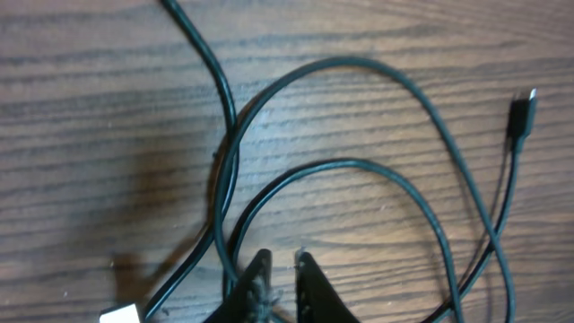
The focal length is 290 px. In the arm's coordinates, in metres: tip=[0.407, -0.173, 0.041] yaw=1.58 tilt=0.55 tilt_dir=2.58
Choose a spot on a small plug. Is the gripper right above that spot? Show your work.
Small plug: pixel (523, 106)
Going straight down, the gripper lands at: (254, 231)
Error right in the picture: about 0.170 m
Error up in the picture: about 0.070 m
Picture right, in the arm's axes = (cos(yaw), sin(yaw)) = (cos(1.58), sin(1.58)) = (-0.009, 1.000)
Picture up, in the arm's axes = (-sin(yaw), cos(yaw)) = (-1.000, -0.009)
Move = error right * picture right + error up * picture up = 0.170 * (-0.009, 1.000) + 0.070 * (-1.000, -0.009) = (-0.072, 0.169) m
Goal = tip + move = (0.407, -0.173) + (-0.072, 0.169) = (0.335, -0.004) m
Distance to move = sqrt((-0.072)^2 + 0.169^2) = 0.184 m
Lined up (within 0.02 m)? 0.184 >= 0.02, so no
